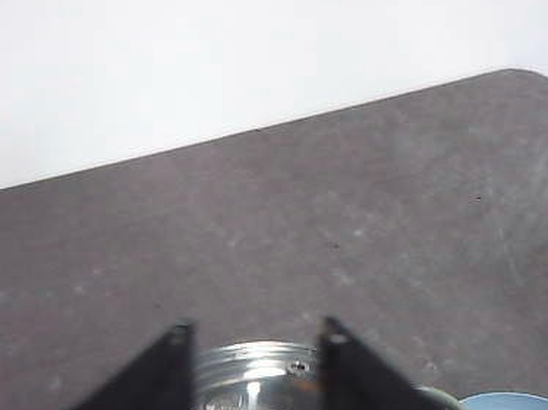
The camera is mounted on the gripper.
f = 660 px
the surface at 183,385 depth from viewpoint - 11 cm
the surface at 523,394–the surface at 497,236 distance - 25 cm
farthest of the surface at 497,236 and the surface at 437,343 - The surface at 497,236
the surface at 219,312 distance to camera - 68 cm
the surface at 474,280 range from camera - 74 cm
the surface at 109,38 camera depth - 80 cm
depth reading for the surface at 523,394 - 59 cm
